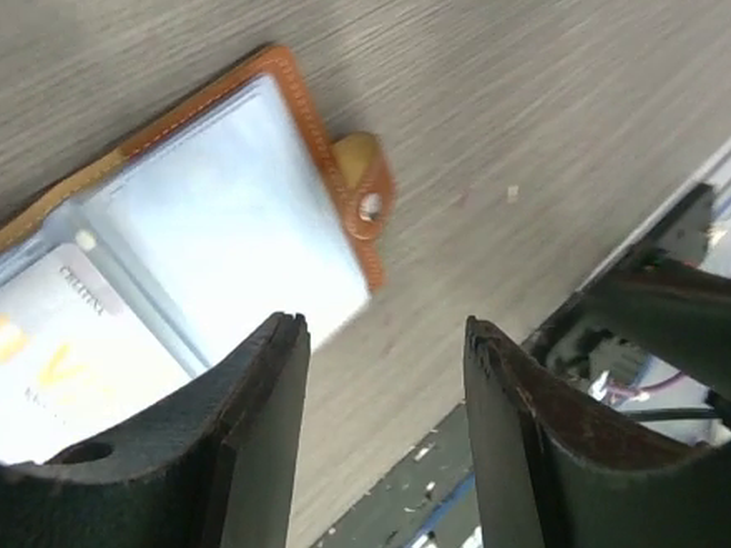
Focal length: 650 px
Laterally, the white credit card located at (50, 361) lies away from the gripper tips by 9 cm to the left.
